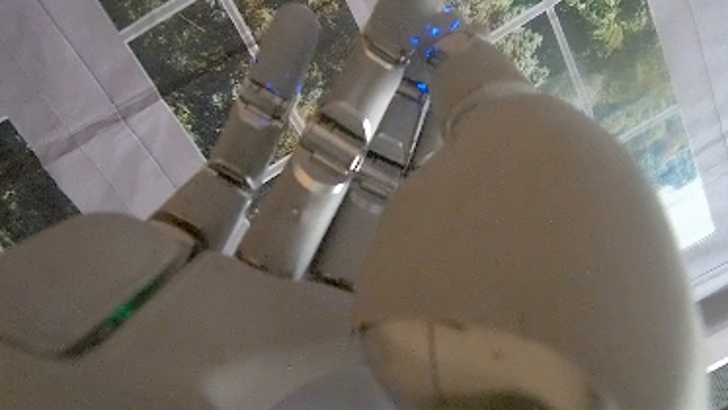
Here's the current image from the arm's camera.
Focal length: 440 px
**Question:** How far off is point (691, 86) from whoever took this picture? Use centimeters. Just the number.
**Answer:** 54.5

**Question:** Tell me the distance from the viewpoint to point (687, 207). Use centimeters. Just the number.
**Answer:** 59.8

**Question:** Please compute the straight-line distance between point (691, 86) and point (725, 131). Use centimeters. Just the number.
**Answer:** 8.5

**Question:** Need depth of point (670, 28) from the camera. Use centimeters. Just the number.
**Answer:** 52.1

